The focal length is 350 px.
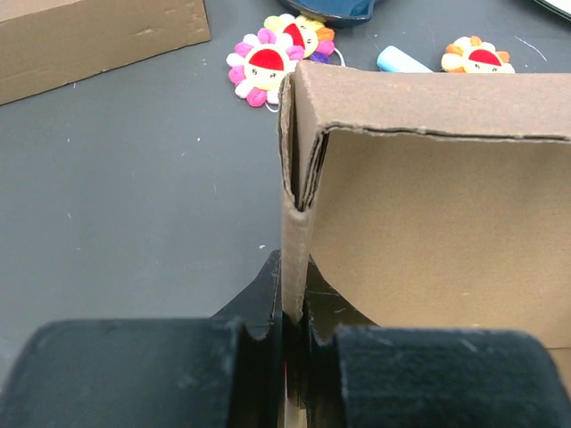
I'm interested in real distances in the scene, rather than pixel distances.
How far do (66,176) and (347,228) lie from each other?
0.23 m

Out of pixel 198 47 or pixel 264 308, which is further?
pixel 198 47

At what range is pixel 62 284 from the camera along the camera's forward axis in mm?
234

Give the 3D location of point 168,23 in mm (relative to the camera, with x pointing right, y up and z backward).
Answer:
(-106, 166, -299)

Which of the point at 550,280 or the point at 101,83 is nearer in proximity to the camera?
the point at 550,280

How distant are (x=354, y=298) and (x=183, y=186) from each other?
0.16 meters

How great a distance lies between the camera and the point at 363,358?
32 millimetres

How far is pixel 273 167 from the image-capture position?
0.28 m

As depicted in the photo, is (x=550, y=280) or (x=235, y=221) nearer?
(x=550, y=280)

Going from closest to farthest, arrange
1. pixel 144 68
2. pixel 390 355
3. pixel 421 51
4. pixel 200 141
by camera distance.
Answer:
pixel 390 355 < pixel 200 141 < pixel 144 68 < pixel 421 51

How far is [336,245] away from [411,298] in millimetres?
54

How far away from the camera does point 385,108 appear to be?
0.08 m

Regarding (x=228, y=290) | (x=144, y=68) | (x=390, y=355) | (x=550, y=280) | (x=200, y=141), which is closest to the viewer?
(x=390, y=355)

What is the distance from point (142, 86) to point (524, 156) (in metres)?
0.29

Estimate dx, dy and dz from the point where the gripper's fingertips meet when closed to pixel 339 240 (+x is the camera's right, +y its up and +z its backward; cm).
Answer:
(2.1, 0.8, -0.5)

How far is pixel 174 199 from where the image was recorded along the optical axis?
0.26 meters

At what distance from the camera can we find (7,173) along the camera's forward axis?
0.27 m

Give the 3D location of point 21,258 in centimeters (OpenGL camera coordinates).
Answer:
(-18.7, -3.0, -24.0)

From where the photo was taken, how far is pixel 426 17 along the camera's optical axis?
14.04 inches

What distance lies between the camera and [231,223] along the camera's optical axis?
25.7cm

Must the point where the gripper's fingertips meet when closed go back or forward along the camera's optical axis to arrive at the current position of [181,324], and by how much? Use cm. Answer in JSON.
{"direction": "back", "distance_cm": 11.5}

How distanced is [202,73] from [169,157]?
3.59 inches

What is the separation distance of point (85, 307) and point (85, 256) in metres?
0.04

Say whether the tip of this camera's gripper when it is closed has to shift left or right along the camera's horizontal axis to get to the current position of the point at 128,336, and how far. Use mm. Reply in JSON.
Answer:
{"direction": "left", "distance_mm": 16}

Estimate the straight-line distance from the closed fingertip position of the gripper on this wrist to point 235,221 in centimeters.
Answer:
11.7

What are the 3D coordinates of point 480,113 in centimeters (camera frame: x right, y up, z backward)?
(4.6, 2.4, -8.4)

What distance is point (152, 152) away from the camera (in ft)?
0.92
